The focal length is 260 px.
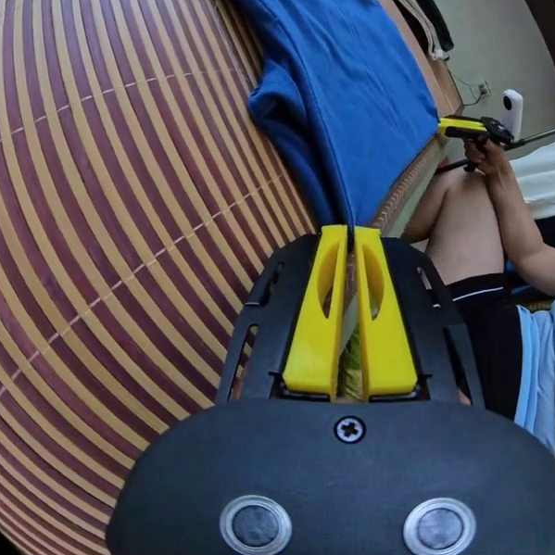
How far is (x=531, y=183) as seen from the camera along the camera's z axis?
35.12 inches

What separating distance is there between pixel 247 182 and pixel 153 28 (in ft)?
0.543

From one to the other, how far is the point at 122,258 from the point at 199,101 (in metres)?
0.136

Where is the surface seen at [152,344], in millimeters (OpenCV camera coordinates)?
(-82, 45, 162)

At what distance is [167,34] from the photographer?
15.2 cm

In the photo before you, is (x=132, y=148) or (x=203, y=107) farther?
(x=203, y=107)

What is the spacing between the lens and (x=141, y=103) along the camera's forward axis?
5.93 inches

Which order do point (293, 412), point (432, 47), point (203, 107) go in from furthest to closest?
point (432, 47) > point (203, 107) > point (293, 412)

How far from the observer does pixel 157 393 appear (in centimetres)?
16.0

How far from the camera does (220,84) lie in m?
0.193

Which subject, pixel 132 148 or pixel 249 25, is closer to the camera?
pixel 132 148

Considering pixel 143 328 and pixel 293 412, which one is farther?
pixel 143 328

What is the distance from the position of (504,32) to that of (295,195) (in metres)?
2.726

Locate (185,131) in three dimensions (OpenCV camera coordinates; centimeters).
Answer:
(-7.6, -10.6, 17.6)

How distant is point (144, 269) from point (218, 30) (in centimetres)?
23.7

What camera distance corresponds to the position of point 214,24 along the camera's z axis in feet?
0.594

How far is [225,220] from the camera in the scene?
0.200m

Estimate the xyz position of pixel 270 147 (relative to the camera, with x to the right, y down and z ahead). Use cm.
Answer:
(-1.1, -12.3, 23.2)

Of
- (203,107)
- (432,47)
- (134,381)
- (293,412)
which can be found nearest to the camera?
(293,412)

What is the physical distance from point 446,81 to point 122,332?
1990 millimetres

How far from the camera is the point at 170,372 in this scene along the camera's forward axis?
0.168m

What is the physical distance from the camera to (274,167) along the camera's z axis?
235 mm

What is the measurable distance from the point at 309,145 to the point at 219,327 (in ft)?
0.608
